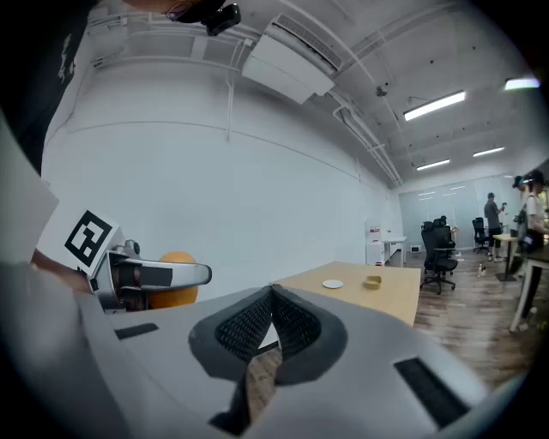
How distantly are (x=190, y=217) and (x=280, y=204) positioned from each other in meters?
0.733

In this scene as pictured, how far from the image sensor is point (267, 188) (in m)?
1.108

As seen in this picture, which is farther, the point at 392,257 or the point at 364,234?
the point at 392,257

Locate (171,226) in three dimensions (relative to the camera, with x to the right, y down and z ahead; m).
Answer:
(-0.660, 0.045, 0.699)

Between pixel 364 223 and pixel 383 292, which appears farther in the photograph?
pixel 364 223

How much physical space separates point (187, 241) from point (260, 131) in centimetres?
116.1

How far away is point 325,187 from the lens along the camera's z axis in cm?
157.0

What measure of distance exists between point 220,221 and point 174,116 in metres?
0.953

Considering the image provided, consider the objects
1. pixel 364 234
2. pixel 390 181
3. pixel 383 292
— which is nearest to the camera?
pixel 383 292

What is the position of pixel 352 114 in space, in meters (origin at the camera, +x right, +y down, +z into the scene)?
(1.041, -1.414, 1.293)

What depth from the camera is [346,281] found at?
0.885 metres

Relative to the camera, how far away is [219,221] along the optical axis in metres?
0.871

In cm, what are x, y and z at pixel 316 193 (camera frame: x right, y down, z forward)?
(48.5, -30.9, 145.2)

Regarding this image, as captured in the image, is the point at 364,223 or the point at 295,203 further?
the point at 364,223

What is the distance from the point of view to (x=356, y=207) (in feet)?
6.602

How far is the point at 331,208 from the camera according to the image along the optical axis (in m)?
1.591

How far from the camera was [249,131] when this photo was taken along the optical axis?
1.059m

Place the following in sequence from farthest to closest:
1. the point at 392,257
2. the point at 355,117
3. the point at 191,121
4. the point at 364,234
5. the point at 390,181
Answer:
1. the point at 390,181
2. the point at 392,257
3. the point at 364,234
4. the point at 355,117
5. the point at 191,121

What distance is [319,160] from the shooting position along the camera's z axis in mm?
1567

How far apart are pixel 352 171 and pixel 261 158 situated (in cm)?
190.5

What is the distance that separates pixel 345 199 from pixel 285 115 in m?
1.442

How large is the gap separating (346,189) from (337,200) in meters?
0.393

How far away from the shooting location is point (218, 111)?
0.902 metres
